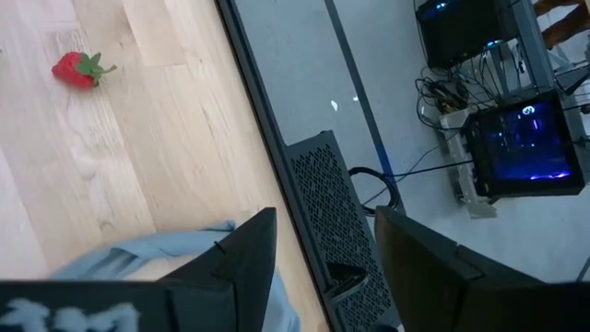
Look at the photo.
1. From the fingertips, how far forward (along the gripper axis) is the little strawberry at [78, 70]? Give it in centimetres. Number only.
20.1
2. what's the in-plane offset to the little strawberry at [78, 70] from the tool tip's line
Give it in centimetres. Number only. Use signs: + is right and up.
(-21.8, 4.4)
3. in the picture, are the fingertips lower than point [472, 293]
no
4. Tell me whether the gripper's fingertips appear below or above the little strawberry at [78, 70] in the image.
below
